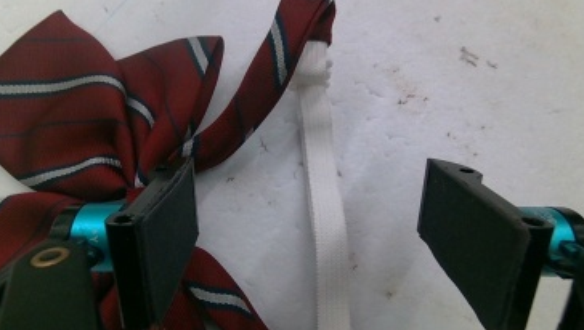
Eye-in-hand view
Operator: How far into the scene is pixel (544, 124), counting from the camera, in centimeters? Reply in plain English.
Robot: Pixel (544, 124) has a depth from the camera of 14.1 cm.
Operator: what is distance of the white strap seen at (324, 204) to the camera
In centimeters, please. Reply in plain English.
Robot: The white strap seen at (324, 204) appears at a camera distance of 12.8 cm.
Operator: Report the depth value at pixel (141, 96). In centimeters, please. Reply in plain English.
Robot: From the viewpoint of this photo, pixel (141, 96) is 13.4 cm away.
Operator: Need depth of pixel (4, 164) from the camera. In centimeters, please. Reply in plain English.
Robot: The camera is separated from pixel (4, 164) by 12.6 cm.
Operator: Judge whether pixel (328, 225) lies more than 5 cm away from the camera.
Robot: yes
